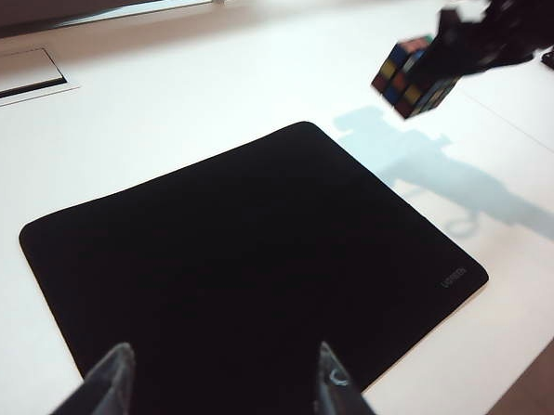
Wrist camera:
Is the cube at x=410, y=98 right of the gripper or left of it?
Answer: right
The cube at x=410, y=98 — depth (mm)? Leave out the unit.
Answer: 431
